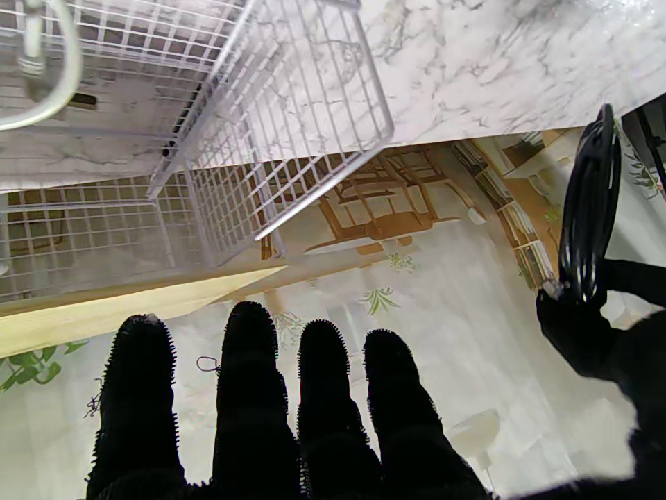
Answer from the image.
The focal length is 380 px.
[request] Of the two, the spot at pixel column 648, row 242 and the spot at pixel column 16, row 362, which one is farther back?
[A] the spot at pixel column 648, row 242
[B] the spot at pixel column 16, row 362
[reply] [A] the spot at pixel column 648, row 242
